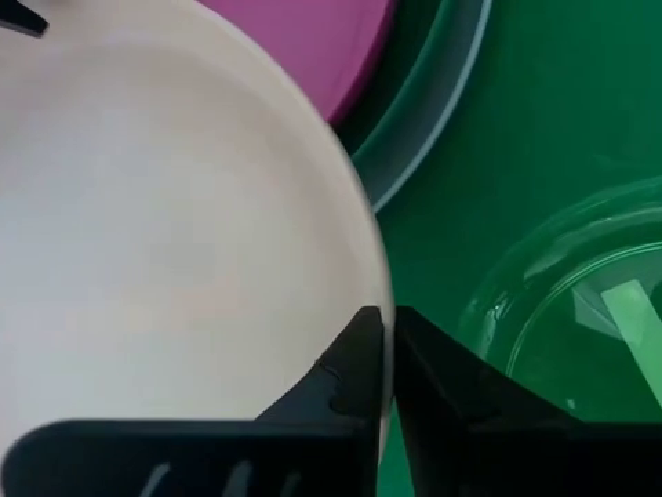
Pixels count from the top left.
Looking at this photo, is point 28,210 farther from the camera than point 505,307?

No.

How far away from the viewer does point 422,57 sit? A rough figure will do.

Approx. 18 cm.

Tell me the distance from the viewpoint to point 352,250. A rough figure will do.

Approx. 11 cm.

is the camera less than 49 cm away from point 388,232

Yes.

